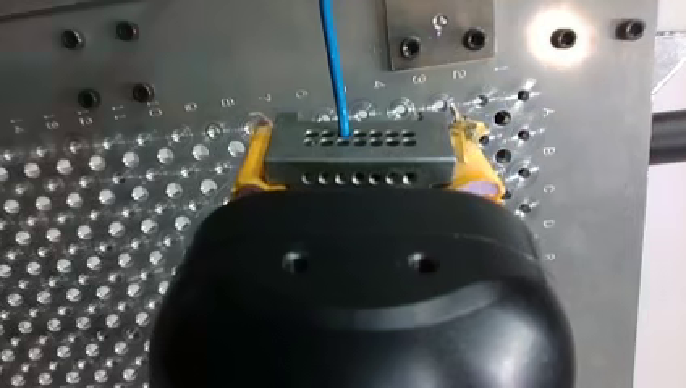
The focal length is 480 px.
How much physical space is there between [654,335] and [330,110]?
25.8 cm

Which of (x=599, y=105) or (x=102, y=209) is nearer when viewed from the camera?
(x=599, y=105)

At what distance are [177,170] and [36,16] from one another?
104mm

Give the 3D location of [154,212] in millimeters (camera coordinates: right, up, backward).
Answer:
(-108, -8, -280)

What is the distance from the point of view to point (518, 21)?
9.16 inches

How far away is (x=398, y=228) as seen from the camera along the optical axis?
85 mm

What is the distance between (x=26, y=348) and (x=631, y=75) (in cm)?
39.1

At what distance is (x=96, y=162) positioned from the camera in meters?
0.273

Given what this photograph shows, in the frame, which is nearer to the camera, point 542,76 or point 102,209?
point 542,76

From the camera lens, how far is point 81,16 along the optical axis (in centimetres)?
24.8

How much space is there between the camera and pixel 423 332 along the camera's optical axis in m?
0.069

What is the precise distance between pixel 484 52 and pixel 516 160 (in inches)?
2.33

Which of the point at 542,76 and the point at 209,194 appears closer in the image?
the point at 542,76

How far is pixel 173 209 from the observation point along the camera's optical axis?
27.8 cm

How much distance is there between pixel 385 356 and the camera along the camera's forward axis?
0.067 meters

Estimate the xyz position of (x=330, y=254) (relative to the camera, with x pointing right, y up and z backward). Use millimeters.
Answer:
(-2, -9, -80)

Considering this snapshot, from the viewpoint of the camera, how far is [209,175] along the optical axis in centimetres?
27.0

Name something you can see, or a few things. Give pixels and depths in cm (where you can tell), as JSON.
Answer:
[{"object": "grey connector", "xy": [359, 149], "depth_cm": 12.1}, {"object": "blue cable", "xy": [334, 65]}]
